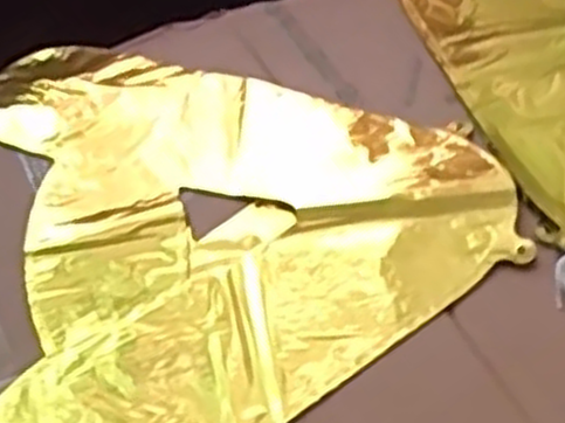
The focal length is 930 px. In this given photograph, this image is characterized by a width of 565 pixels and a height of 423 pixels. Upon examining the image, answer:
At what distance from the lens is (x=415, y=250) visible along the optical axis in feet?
1.751

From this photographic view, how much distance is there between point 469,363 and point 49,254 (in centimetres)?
25.4

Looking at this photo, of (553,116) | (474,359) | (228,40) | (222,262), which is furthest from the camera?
(228,40)

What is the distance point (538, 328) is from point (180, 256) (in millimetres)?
206

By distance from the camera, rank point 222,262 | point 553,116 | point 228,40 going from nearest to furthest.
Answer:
point 222,262 < point 553,116 < point 228,40

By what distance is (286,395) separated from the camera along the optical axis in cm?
47.9

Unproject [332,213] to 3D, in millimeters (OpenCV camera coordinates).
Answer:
(30, 1, 553)

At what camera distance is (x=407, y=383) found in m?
0.478

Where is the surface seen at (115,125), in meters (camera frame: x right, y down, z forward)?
(-0.113, -0.058, 0.628)

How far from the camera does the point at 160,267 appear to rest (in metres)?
0.541

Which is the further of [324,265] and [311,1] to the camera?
[311,1]

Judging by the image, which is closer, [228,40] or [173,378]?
[173,378]

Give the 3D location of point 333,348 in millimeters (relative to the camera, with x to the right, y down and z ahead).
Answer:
(28, 74, 497)

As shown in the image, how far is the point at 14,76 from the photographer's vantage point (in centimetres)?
68.7

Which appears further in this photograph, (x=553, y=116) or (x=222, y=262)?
(x=553, y=116)

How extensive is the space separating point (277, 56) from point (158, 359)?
0.262 metres

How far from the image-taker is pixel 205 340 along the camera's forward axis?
507 mm

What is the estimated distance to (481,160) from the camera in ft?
1.882

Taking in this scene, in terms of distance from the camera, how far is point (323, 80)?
0.648 meters

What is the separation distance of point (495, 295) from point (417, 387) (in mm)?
74

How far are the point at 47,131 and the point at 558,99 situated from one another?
341mm

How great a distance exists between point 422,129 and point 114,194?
0.201m

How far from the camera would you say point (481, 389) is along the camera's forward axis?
47.2cm
